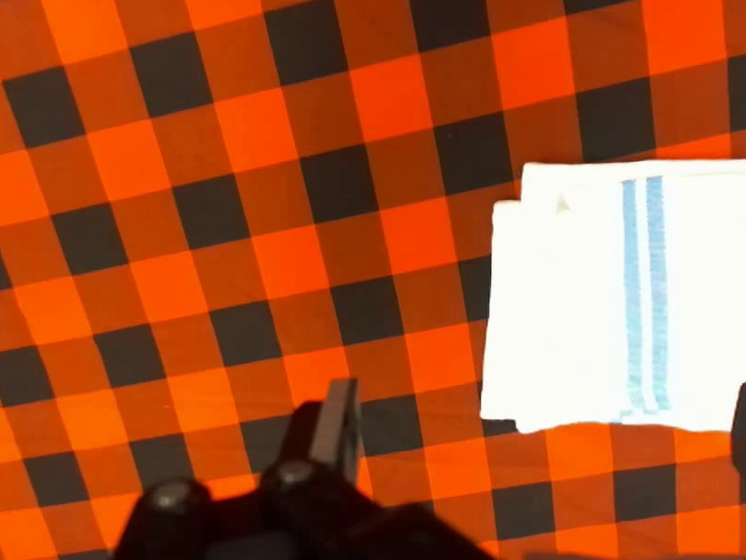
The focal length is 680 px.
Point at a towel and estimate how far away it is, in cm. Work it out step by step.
Pixel: (651, 249)
Edges: (645, 161), (646, 422)
Size in pixels = √((646 - 645)² + (422 - 161)²) = 261 px
Actual size ≈ 15.7 cm
Depth = focal length · actual size / size in pixels = 680 · 15.7 / 261 = 40.9 cm
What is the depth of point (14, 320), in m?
0.454
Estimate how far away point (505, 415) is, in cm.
43.4
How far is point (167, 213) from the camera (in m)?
0.422
